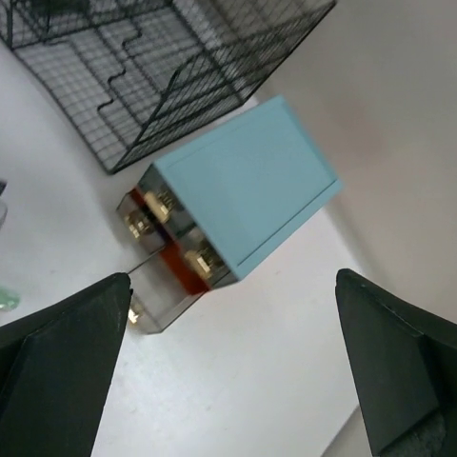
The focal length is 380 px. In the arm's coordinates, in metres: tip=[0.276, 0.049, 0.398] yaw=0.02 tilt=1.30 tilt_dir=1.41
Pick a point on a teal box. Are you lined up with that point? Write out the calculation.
Teal box: at (234, 190)
Where the gripper would land if lowered straight down: (74, 345)
Gap right in the picture: about 0.129 m
Gap up in the picture: about 0.170 m
Picture right, in the arm's axes = (cos(yaw), sin(yaw)) = (cos(0.02), sin(0.02)) = (1.000, 0.020)
Picture up, in the arm's axes = (-sin(yaw), cos(yaw)) = (-0.020, 1.000)
Move = gap right * picture right + gap up * picture up = 0.129 * (1.000, 0.020) + 0.170 * (-0.020, 1.000) = (0.126, 0.173) m
Goal = tip + move = (0.276, 0.049) + (0.126, 0.173) = (0.402, 0.222) m
Length of the move = sqrt(0.126^2 + 0.173^2) = 0.214 m
Lined up (within 0.02 m)? 0.214 >= 0.02, so no
